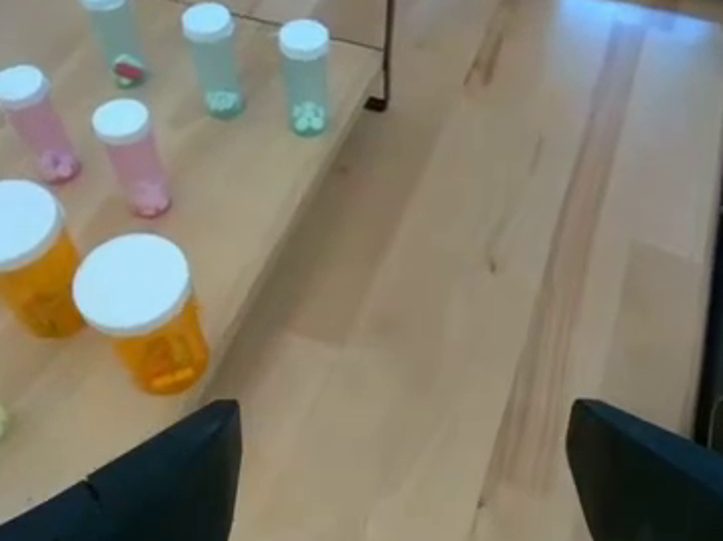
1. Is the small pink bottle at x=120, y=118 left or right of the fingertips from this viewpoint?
Left
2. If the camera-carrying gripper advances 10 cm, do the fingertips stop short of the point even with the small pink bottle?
Yes
